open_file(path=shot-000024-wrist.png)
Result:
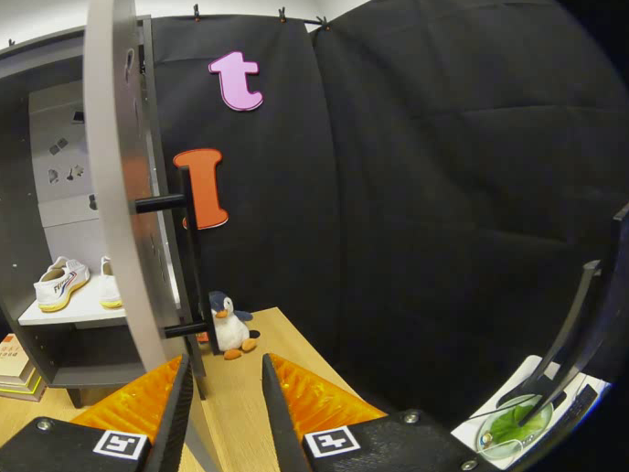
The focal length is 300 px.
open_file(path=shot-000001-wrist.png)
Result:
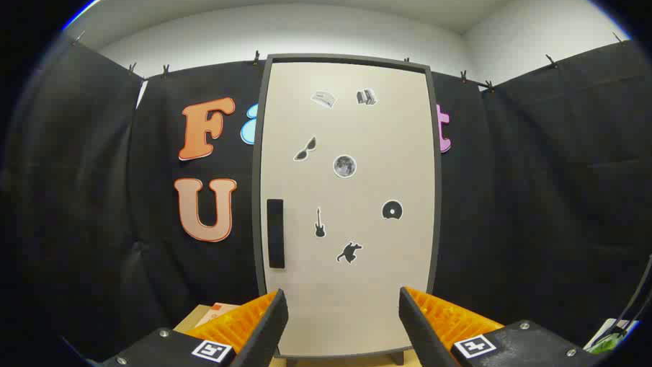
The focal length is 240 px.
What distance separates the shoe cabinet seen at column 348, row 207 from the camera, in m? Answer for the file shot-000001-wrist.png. 0.466 m
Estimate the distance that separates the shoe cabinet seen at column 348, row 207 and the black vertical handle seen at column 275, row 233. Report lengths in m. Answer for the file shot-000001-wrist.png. 0.155 m
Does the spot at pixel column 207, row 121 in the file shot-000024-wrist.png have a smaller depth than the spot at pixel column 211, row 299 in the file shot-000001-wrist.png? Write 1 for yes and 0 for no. 1
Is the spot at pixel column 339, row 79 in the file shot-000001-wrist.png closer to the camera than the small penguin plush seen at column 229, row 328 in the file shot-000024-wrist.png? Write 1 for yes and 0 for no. 1
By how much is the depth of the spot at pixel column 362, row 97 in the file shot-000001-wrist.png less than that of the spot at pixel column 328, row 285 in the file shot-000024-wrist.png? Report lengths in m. 0.682 m
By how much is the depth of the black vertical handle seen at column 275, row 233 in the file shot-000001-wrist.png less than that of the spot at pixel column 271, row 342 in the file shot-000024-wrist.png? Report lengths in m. 0.392 m
